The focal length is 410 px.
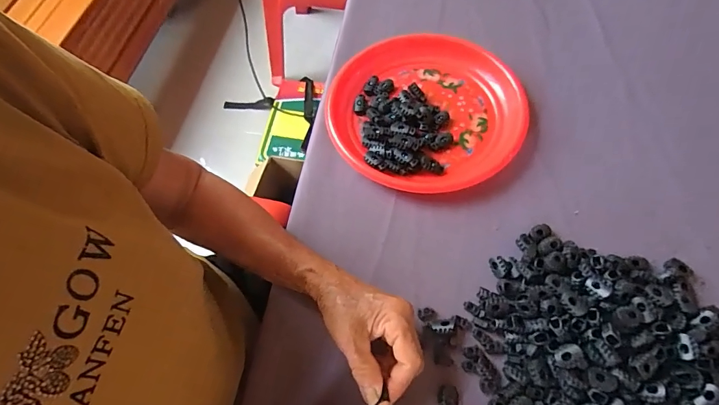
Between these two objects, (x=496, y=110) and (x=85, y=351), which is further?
(x=496, y=110)

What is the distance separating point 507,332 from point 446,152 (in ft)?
0.674

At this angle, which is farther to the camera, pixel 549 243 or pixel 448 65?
pixel 448 65

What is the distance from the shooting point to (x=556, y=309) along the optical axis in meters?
0.356

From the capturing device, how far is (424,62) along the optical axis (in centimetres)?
53.9

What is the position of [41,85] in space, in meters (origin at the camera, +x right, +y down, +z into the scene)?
(-0.173, -0.064, 0.222)

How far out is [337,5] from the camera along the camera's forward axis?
3.258ft

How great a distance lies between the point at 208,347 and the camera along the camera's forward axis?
1.024 feet

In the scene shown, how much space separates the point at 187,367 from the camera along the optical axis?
0.948ft

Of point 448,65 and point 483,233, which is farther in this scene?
point 448,65

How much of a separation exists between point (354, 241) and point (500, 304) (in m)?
0.155

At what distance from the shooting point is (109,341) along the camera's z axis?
0.752 feet

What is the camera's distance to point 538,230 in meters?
0.416

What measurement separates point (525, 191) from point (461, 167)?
0.234 ft

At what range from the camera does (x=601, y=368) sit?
1.084 feet

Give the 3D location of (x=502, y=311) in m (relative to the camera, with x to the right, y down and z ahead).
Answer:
(0.130, 0.099, 0.372)

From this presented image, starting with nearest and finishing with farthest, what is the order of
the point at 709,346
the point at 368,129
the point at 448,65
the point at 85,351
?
the point at 85,351 → the point at 709,346 → the point at 368,129 → the point at 448,65

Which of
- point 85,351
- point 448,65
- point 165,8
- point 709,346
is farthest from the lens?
point 165,8

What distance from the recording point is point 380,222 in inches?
17.13

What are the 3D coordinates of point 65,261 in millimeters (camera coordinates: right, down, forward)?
(-150, 30, 209)

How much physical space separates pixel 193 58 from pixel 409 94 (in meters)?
1.148

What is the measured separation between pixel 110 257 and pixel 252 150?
1.056 metres

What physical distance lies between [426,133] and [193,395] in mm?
344
